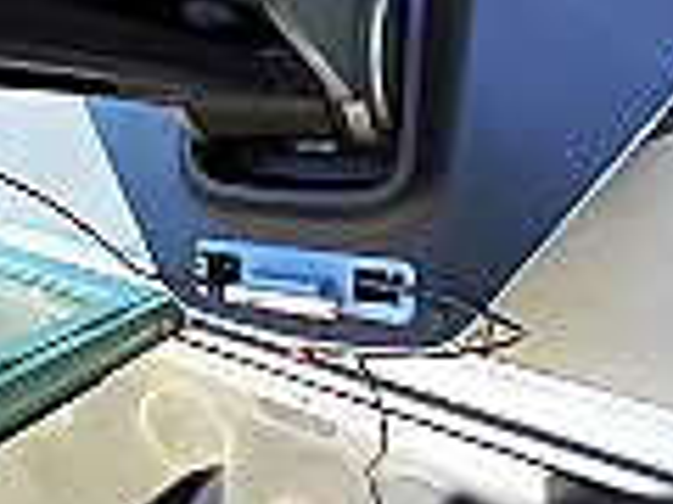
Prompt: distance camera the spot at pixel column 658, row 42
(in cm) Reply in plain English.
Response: The distance from the camera to the spot at pixel column 658, row 42 is 32.9cm.

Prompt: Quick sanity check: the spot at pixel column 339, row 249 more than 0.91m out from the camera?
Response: no

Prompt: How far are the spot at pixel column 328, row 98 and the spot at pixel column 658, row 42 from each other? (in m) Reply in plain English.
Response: distance from the spot at pixel column 328, row 98 to the spot at pixel column 658, row 42 is roughly 0.213m

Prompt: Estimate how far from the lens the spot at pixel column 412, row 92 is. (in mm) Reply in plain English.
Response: The camera sees the spot at pixel column 412, row 92 at a depth of 358mm.

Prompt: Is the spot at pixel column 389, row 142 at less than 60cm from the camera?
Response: yes

